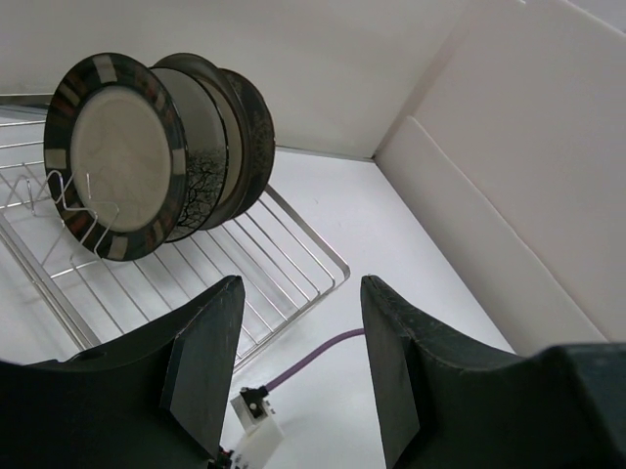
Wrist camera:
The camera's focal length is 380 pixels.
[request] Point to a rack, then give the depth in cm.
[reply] (293, 259), 63.7 cm
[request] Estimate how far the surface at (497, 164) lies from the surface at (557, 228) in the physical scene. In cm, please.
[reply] around 18.4 cm
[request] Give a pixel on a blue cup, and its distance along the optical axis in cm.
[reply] I can't see the blue cup here.
